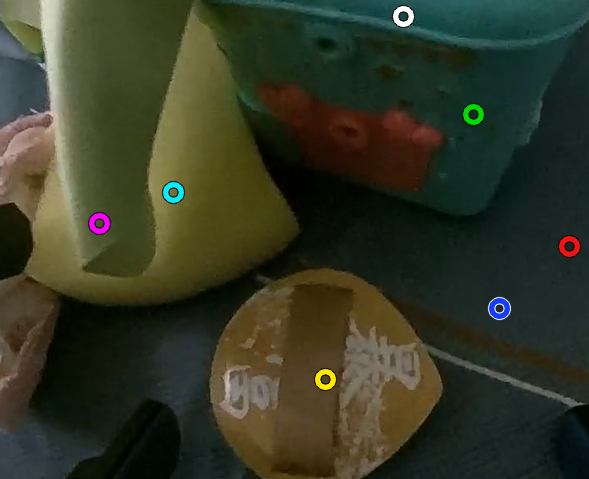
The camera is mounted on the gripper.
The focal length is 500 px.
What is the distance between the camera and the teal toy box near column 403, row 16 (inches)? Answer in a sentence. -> The depth of the teal toy box near column 403, row 16 is 2.7 inches.
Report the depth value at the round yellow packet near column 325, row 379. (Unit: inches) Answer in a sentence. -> The camera depth at the round yellow packet near column 325, row 379 is 4.3 inches.
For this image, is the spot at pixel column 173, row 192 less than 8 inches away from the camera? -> yes
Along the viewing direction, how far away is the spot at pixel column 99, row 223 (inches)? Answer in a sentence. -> The spot at pixel column 99, row 223 is at a depth of 2.9 inches.
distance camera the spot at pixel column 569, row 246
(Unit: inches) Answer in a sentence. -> From the lens, the spot at pixel column 569, row 246 is about 4.8 inches away.
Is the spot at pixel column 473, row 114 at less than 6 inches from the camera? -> yes
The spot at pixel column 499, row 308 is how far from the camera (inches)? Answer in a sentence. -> The spot at pixel column 499, row 308 has a depth from the camera of 4.8 inches.
